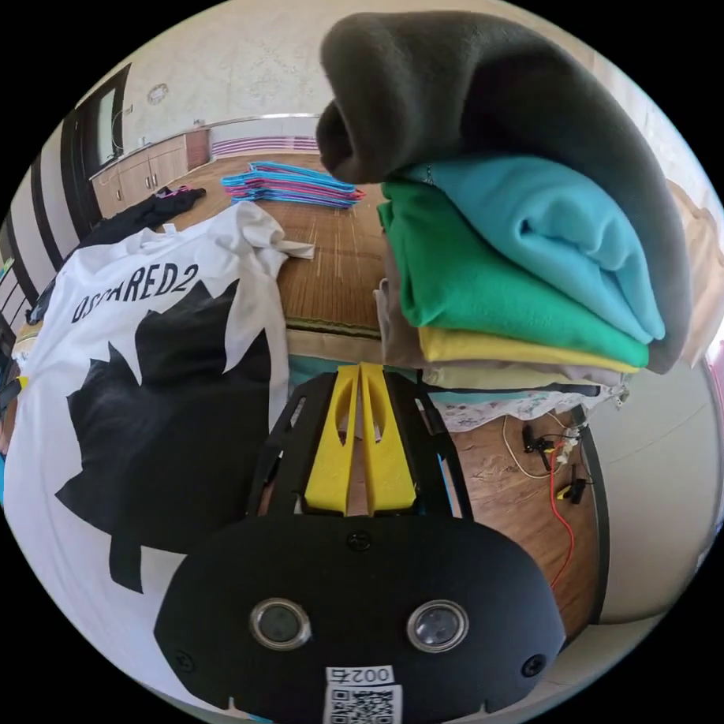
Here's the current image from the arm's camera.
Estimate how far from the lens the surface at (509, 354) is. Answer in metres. The surface at (509, 354) is at a depth of 0.126 m.
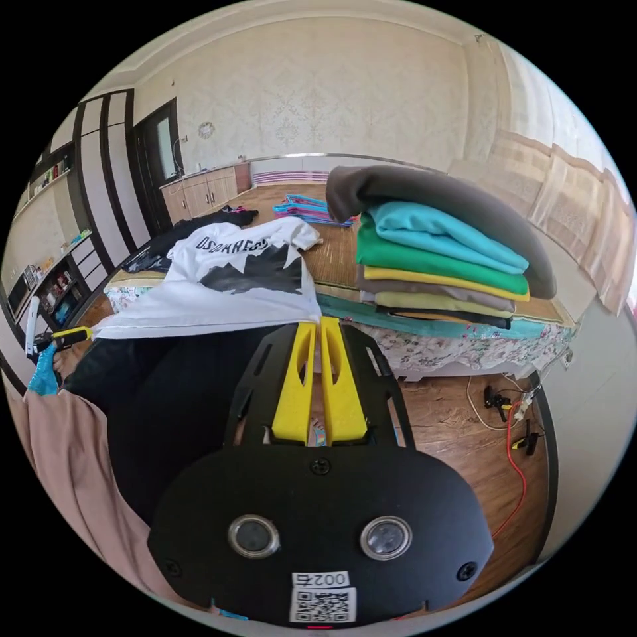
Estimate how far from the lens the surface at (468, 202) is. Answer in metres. The surface at (468, 202) is at a depth of 0.180 m.
